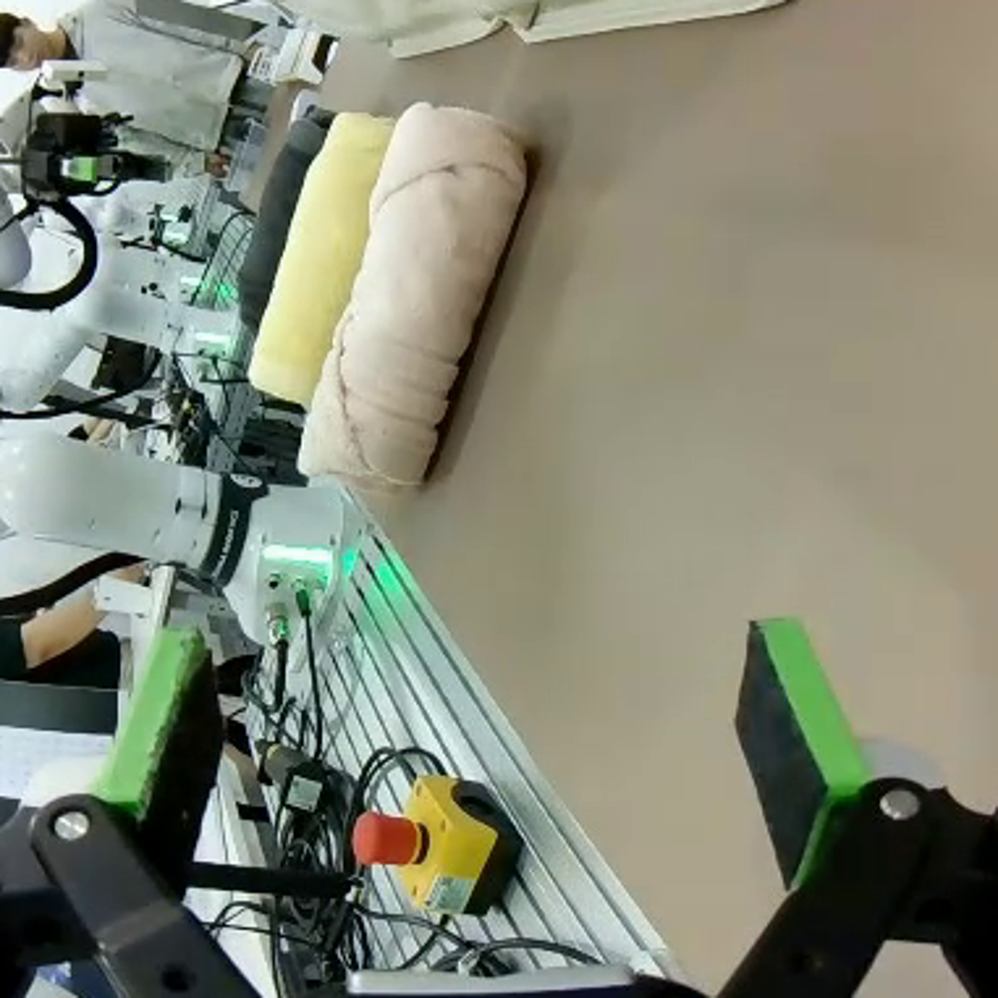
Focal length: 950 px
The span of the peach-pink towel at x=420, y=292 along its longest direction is 213mm.
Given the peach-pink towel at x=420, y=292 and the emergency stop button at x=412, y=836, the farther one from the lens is the emergency stop button.
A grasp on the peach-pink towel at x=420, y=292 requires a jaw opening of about 71mm.
